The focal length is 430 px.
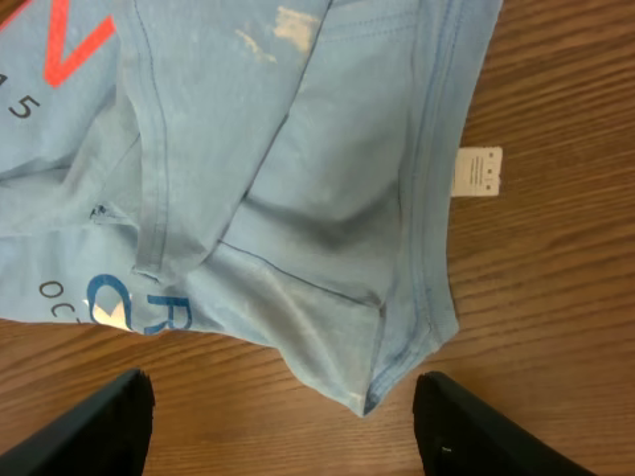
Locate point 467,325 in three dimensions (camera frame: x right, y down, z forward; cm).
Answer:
(9.2, 5.4, 27.2)

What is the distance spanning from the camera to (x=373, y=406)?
29.1 centimetres

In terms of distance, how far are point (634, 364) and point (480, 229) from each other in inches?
5.03

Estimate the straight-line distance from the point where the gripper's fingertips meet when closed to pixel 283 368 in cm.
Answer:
21.4

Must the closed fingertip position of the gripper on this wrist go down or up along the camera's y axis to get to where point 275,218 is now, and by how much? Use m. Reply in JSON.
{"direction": "up", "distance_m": 0.046}

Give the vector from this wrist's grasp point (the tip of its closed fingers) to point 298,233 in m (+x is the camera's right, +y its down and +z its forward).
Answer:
(-0.004, -0.037, 0.164)

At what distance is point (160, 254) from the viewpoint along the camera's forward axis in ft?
0.846

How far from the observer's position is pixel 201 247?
26.0cm

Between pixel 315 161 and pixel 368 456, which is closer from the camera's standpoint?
pixel 315 161

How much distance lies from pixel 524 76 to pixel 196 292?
0.708 feet

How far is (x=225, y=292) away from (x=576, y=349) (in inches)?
8.49

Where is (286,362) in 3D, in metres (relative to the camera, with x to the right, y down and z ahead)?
(-0.022, 0.087, 0.298)

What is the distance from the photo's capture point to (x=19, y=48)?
0.717ft

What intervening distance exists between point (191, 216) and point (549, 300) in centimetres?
21.7

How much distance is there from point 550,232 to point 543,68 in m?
0.086

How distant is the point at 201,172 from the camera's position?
0.250 meters

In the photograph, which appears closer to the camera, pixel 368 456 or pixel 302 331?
pixel 302 331

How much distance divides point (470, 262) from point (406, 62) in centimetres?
11.7

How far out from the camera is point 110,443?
7.2 cm

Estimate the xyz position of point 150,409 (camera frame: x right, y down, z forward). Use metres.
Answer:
(-0.039, 0.040, 0.097)

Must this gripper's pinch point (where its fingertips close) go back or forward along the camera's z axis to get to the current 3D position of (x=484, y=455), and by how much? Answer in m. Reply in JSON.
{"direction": "back", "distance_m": 0.028}

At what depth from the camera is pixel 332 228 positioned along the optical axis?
0.837 ft

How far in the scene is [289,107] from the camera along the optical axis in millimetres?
232

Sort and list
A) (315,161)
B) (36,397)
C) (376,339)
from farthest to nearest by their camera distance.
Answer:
(36,397) → (376,339) → (315,161)

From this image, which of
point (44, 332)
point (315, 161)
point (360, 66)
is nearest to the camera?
point (360, 66)

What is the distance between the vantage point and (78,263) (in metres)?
0.268

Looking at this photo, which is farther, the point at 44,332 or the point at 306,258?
the point at 44,332
